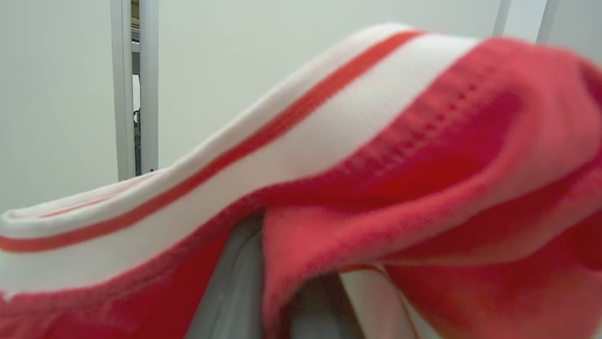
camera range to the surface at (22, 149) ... 495 millimeters
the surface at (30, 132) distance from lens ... 492 millimeters
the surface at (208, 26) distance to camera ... 582 millimeters
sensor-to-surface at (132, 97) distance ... 565 millimeters
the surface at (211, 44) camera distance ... 597 millimeters
